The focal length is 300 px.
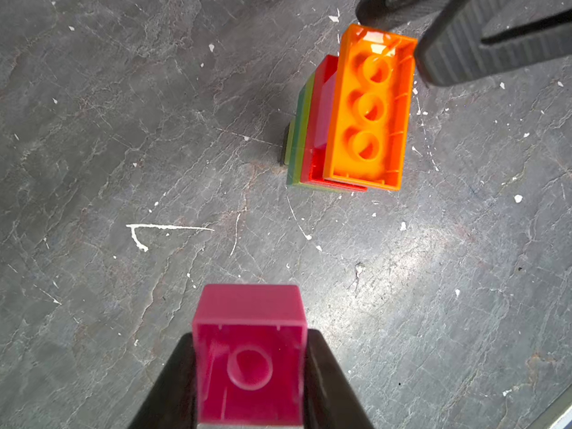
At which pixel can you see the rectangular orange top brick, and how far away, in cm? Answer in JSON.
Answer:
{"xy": [364, 110], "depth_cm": 13.5}

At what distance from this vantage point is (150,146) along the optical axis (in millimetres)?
231

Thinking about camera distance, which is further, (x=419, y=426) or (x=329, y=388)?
(x=419, y=426)

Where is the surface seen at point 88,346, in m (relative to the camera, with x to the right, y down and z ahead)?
(-0.154, 0.095, 0.229)

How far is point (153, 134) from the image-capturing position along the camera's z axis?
0.759 ft

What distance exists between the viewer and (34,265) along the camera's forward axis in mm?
218

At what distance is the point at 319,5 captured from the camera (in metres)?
0.255

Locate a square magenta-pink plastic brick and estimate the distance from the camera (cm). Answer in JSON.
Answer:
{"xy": [248, 373], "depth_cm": 8.3}

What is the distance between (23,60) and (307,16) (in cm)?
23.7

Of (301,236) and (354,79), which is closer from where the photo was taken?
(354,79)

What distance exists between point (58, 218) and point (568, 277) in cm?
43.9

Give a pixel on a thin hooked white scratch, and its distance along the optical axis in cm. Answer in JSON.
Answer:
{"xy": [161, 227], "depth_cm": 23.6}

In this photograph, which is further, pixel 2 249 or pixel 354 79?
pixel 2 249

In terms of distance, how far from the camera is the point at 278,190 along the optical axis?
254 millimetres

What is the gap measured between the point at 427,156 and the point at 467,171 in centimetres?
3.9

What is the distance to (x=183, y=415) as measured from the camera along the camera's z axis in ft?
0.212

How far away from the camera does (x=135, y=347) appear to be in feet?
0.774

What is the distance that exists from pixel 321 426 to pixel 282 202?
0.196m

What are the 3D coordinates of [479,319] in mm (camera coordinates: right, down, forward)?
(163, 82, 293)

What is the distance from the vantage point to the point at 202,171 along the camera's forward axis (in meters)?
0.241
